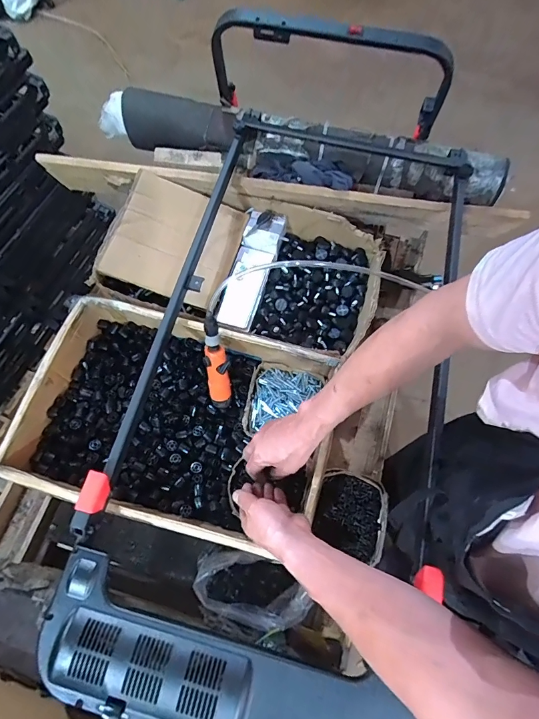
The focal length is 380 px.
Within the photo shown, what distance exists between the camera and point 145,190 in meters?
0.86

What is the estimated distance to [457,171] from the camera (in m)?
0.80

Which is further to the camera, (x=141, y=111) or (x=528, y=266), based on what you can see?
(x=141, y=111)

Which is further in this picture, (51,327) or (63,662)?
(51,327)

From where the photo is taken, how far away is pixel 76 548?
528mm

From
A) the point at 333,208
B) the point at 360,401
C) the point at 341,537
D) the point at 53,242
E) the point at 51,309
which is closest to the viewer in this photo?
the point at 360,401

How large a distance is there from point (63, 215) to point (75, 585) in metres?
1.57

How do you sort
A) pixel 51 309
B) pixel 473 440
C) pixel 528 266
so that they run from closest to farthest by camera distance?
pixel 528 266, pixel 473 440, pixel 51 309

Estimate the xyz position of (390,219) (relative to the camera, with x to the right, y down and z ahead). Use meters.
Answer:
(0.284, -0.329, 0.894)

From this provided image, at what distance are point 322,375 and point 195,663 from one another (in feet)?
1.62

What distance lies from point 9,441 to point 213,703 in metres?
0.49

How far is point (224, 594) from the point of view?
0.69 m

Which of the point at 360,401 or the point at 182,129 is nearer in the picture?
the point at 360,401

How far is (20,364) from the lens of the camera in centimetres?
149.4

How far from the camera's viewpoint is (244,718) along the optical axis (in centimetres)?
46.3

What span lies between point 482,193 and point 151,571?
42.28 inches

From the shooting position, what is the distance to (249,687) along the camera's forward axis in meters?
0.47

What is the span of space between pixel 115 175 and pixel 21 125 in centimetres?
59.1

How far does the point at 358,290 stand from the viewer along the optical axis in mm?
850

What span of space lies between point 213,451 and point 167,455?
0.09 m

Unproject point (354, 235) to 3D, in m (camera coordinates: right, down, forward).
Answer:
(0.192, -0.279, 0.859)

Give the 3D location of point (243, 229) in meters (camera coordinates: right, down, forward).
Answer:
(-0.060, -0.303, 0.892)

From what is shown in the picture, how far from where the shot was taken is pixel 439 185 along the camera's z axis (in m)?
0.84
